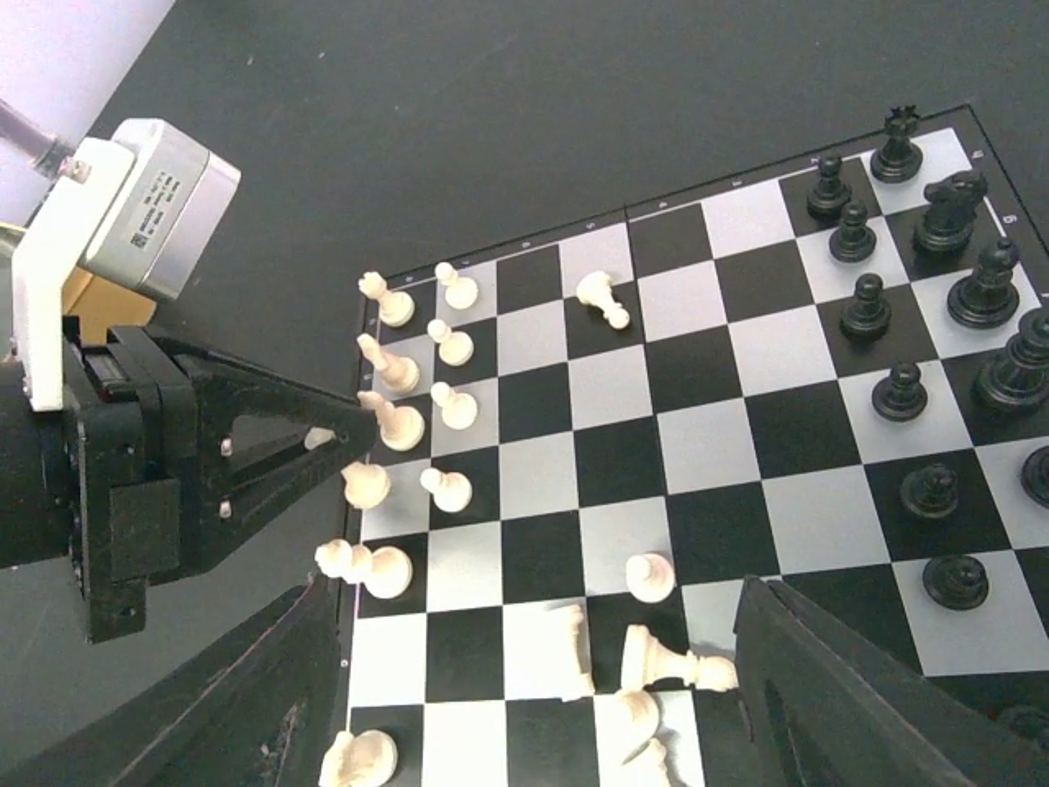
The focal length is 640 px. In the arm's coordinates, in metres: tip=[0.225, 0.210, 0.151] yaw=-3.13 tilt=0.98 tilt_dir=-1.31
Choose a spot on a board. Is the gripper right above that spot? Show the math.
Board: pixel (708, 435)
Going straight down, the gripper lands at: (673, 676)
Offset right in the image ≈ 0.019 m
Offset up in the image ≈ 0.080 m
Image right, in the arm's axes = (cos(yaw), sin(yaw)) = (cos(-3.13), sin(-3.13)) = (-1.000, -0.012)
Image up, in the arm's axes = (-sin(yaw), cos(yaw)) = (0.012, -1.000)
Move = offset right · image right + offset up · image up = 0.019 · (-1.000, -0.012) + 0.080 · (0.012, -1.000) = (-0.018, -0.080) m
Target = tip + move = (0.225, 0.210) + (-0.018, -0.080) = (0.207, 0.130) m
Length of the move = √((-0.018)² + (-0.080)²) = 0.082 m
Lined up (within 0.02 m)? 0.082 ≥ 0.02, so no
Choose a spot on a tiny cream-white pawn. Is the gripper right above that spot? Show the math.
Tiny cream-white pawn: pixel (395, 304)
Going straight down, the gripper lands at: (673, 676)
Offset right in the image ≈ -0.113 m
Offset up in the image ≈ 0.164 m
Image right, in the arm's axes = (cos(yaw), sin(yaw)) = (cos(-3.13), sin(-3.13)) = (-1.000, -0.012)
Image up, in the arm's axes = (-sin(yaw), cos(yaw)) = (0.012, -1.000)
Move = offset right · image right + offset up · image up = -0.113 · (-1.000, -0.012) + 0.164 · (0.012, -1.000) = (0.115, -0.163) m
Target = tip + move = (0.225, 0.210) + (0.115, -0.163) = (0.340, 0.047) m
Length of the move = √(0.115² + (-0.163)²) = 0.199 m
Lined up (within 0.02 m)? 0.199 ≥ 0.02, so no
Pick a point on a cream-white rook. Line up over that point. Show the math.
Cream-white rook: pixel (399, 373)
Going straight down, the gripper lands at: (673, 676)
Offset right in the image ≈ -0.107 m
Offset up in the image ≈ 0.125 m
Image right, in the arm's axes = (cos(yaw), sin(yaw)) = (cos(-3.13), sin(-3.13)) = (-1.000, -0.012)
Image up, in the arm's axes = (-sin(yaw), cos(yaw)) = (0.012, -1.000)
Move = offset right · image right + offset up · image up = -0.107 · (-1.000, -0.012) + 0.125 · (0.012, -1.000) = (0.108, -0.124) m
Target = tip + move = (0.225, 0.210) + (0.108, -0.124) = (0.333, 0.086) m
Length of the move = √(0.108² + (-0.124)²) = 0.164 m
Lined up to begin with (within 0.02 m)? 0.164 ≥ 0.02, so no
